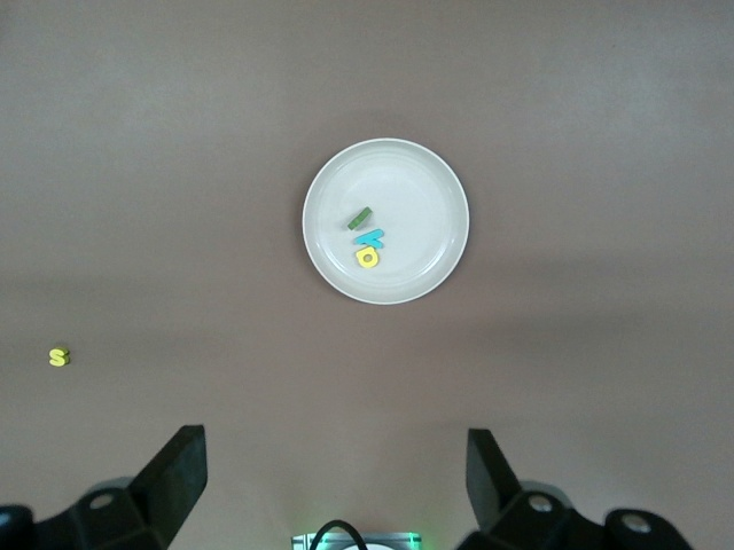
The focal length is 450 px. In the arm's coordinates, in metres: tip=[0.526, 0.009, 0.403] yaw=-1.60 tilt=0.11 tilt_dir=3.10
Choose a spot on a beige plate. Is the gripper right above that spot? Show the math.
Beige plate: at (424, 195)
Where the gripper would land: (358, 253)
Offset right in the image ≈ 0.082 m
Offset up in the image ≈ 0.069 m
Image right, in the arm's axes = (cos(yaw), sin(yaw)) = (cos(-1.60), sin(-1.60)) = (-0.029, -1.000)
Image up, in the arm's axes = (-sin(yaw), cos(yaw)) = (1.000, -0.029)
Move = offset right × image right + offset up × image up = 0.082 × (-0.029, -1.000) + 0.069 × (1.000, -0.029) = (0.067, -0.084) m
Goal = tip + move = (0.526, 0.009) + (0.067, -0.084) = (0.593, -0.075) m
Distance to move = √(0.067² + (-0.084)²) = 0.107 m
Lined up (within 0.02 m)? 0.107 ≥ 0.02, so no
